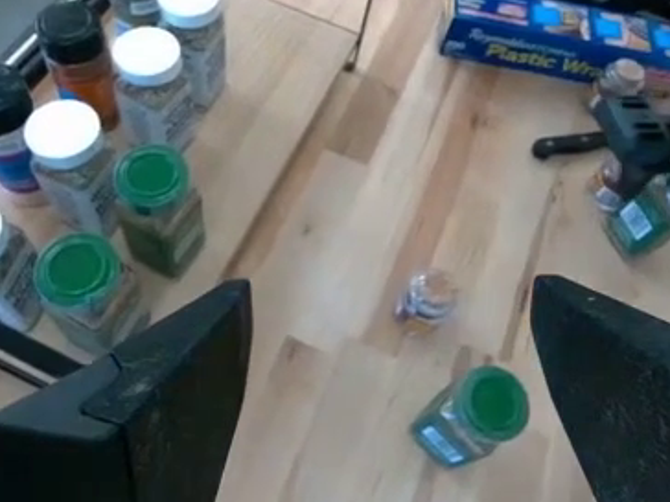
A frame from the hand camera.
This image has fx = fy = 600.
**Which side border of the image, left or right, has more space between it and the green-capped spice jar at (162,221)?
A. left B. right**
B. right

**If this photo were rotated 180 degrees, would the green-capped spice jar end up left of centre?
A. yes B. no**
B. no

